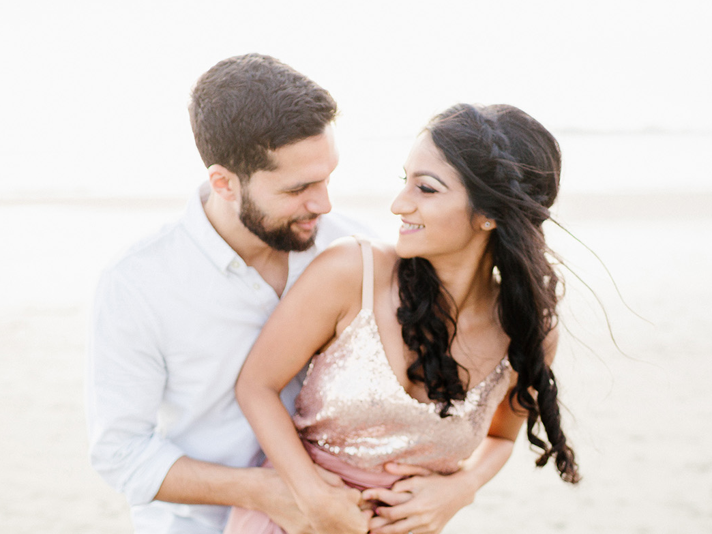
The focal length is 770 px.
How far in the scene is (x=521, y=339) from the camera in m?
2.22

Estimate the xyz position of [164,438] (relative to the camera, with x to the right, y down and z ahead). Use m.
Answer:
(-0.57, 0.51, 2.26)

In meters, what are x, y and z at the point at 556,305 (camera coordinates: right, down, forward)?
(0.60, 0.11, 2.27)

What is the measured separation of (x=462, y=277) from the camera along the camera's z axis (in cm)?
228

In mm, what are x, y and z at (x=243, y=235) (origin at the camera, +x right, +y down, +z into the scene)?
(-338, -94, 2313)

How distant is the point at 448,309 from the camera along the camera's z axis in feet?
7.28

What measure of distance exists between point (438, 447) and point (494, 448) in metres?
0.34

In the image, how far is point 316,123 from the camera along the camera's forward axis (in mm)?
2338

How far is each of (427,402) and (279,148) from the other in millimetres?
860

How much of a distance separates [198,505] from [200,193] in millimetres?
972

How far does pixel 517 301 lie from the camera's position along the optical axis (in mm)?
2208

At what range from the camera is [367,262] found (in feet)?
7.12

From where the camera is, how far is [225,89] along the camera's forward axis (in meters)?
2.31

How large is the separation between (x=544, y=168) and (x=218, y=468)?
1.25m

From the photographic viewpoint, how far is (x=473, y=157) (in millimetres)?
2086

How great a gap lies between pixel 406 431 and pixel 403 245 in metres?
0.52

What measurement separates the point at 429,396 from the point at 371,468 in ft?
0.92

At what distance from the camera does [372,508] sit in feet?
7.11
